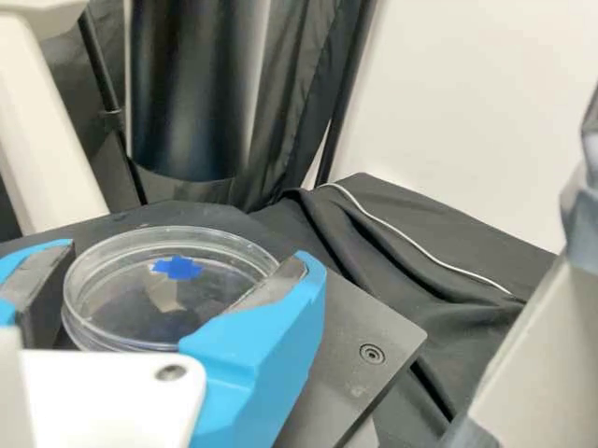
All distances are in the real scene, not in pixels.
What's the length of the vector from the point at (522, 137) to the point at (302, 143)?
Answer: Roughly 48.7 cm
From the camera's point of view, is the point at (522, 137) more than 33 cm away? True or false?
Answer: True
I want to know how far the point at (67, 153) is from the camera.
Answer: Roughly 26.0 cm
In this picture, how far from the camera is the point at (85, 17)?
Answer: Roughly 44.7 cm
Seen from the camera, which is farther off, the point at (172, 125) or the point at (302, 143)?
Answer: The point at (302, 143)
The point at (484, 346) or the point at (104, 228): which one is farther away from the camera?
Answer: The point at (484, 346)
